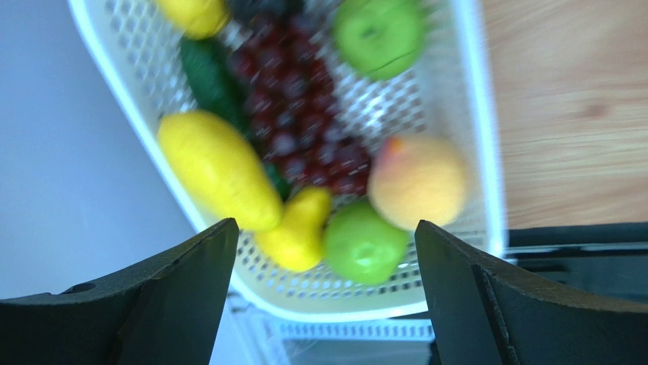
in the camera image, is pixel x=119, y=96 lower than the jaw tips No.
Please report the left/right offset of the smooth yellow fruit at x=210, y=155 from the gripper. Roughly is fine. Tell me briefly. Just about 86 millimetres left.
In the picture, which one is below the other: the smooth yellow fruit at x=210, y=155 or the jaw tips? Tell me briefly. In the picture, the jaw tips are below the smooth yellow fruit at x=210, y=155.
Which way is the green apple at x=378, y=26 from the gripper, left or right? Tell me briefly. The green apple at x=378, y=26? right.
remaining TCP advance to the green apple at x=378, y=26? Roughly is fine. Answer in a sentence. That'd be 129 millimetres.
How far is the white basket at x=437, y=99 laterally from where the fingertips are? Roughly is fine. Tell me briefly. Should be 89 millimetres right.
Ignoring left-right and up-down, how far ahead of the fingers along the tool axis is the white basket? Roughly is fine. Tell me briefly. About 147 millimetres along the axis.
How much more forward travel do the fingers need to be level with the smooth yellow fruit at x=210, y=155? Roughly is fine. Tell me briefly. 89 millimetres more.
